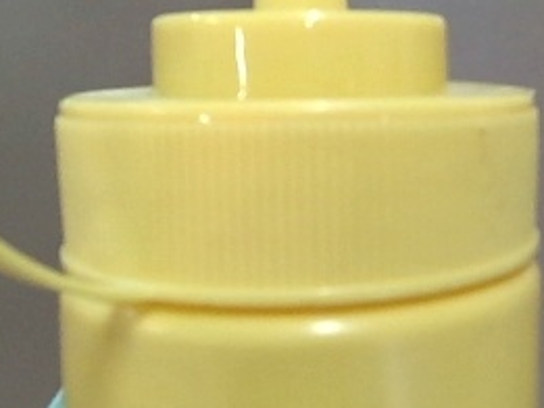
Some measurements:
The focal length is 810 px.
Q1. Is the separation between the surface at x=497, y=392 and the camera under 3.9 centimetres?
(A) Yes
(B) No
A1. B

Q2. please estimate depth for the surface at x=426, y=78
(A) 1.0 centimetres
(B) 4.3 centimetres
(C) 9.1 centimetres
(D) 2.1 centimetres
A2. C

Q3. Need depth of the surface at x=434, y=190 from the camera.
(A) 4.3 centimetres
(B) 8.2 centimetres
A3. B

